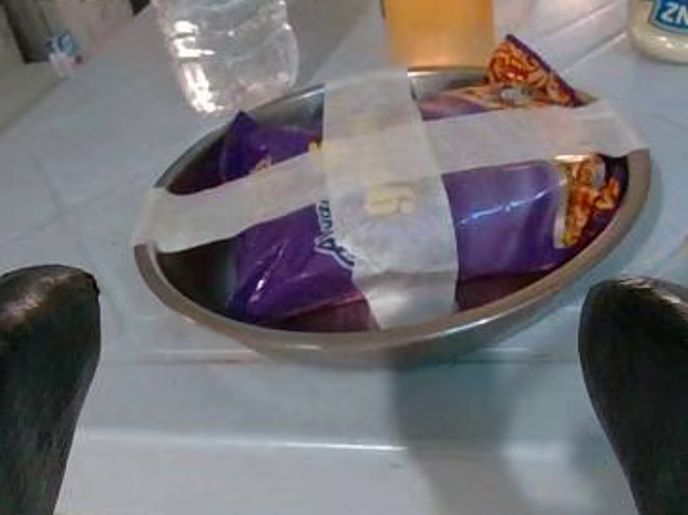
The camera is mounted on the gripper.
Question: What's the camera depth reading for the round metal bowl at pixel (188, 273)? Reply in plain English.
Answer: Close to 240 mm.

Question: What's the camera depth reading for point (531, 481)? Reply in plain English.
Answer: Close to 193 mm.

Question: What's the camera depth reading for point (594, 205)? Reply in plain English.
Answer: Close to 220 mm.

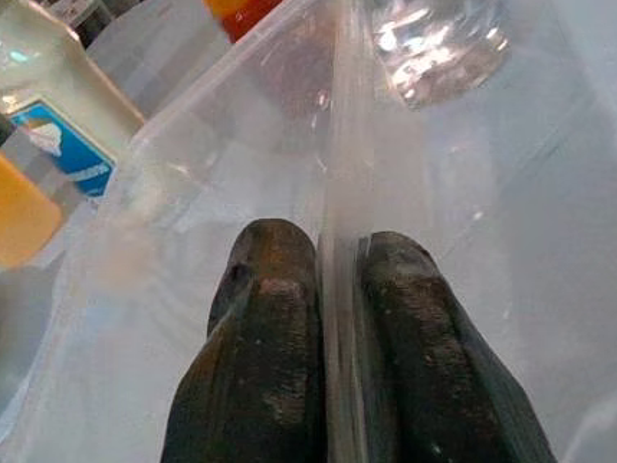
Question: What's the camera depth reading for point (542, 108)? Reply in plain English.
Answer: Close to 185 mm.

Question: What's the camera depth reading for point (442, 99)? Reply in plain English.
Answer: Close to 214 mm.

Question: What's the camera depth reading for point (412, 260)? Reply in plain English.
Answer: Close to 82 mm.

